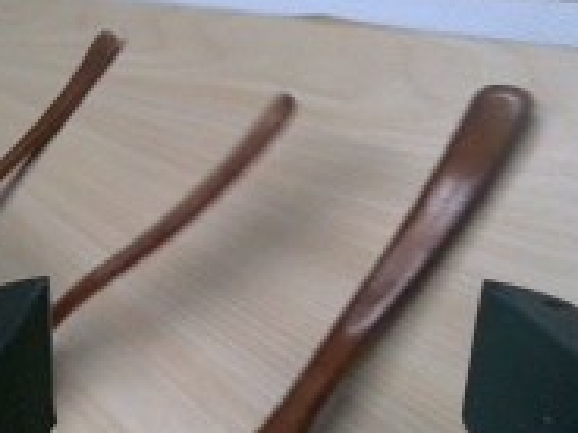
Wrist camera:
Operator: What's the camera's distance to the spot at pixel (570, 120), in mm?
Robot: Along the camera's viewing axis, the spot at pixel (570, 120) is 180 millimetres out.
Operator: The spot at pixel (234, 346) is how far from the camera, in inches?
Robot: The camera sees the spot at pixel (234, 346) at a depth of 7.6 inches.
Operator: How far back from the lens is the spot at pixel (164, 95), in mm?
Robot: The depth of the spot at pixel (164, 95) is 277 millimetres.
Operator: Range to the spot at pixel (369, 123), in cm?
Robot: From the viewpoint of this photo, the spot at pixel (369, 123) is 21.3 centimetres away.
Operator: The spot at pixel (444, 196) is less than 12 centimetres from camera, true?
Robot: No.
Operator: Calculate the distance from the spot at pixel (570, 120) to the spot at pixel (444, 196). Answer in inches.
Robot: The distance from the spot at pixel (570, 120) to the spot at pixel (444, 196) is 1.4 inches.
